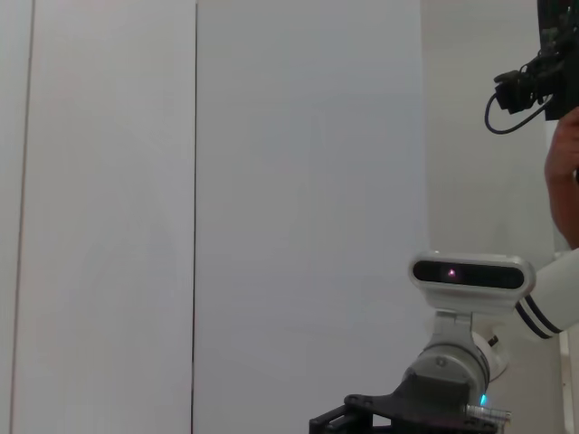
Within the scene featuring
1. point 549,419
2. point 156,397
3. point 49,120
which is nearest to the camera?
point 49,120

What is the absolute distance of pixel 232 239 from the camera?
0.876 metres

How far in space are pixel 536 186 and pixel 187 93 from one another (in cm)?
94.5

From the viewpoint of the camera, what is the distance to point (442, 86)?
1.470 meters

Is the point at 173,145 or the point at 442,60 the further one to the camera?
the point at 442,60

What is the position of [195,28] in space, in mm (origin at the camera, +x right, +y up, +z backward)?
(-147, 322, -932)

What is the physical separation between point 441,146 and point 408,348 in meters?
0.780

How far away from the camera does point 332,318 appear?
2.748ft

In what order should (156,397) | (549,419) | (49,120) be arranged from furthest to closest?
1. (549,419)
2. (156,397)
3. (49,120)

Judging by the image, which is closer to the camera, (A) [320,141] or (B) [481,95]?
(A) [320,141]

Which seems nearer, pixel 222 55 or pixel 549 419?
pixel 222 55

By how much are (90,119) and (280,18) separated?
0.371 meters

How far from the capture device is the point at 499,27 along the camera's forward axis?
1.450 m

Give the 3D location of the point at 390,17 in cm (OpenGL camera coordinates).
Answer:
(16.0, 30.3, -83.3)

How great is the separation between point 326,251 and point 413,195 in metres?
0.157

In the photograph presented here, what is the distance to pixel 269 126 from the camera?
878 millimetres

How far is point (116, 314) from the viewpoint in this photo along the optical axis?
2.307ft

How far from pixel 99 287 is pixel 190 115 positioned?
0.352 metres

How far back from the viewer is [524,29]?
1441 mm

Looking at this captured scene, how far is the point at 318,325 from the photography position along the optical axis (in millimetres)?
840

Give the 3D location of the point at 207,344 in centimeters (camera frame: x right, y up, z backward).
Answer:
(-11.9, -19.6, -86.6)

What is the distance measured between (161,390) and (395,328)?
1.156 ft

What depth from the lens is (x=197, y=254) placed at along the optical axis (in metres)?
0.887
